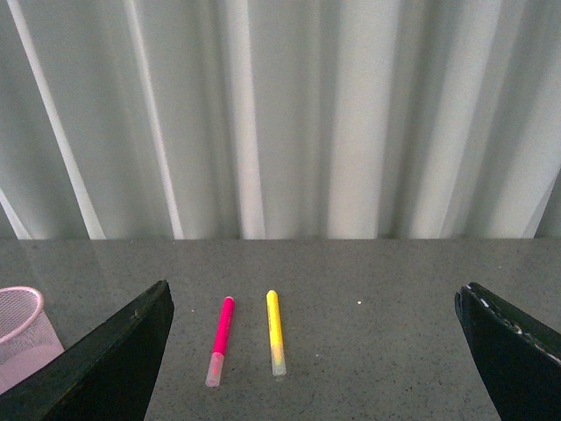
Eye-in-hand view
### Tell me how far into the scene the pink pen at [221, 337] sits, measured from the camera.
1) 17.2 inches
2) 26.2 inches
1

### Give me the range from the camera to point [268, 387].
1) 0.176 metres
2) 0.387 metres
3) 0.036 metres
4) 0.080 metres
2

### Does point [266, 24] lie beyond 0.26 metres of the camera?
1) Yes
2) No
1

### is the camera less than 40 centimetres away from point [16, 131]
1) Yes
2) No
2

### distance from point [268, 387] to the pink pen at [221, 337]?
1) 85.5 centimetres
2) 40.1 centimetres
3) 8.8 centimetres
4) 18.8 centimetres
3

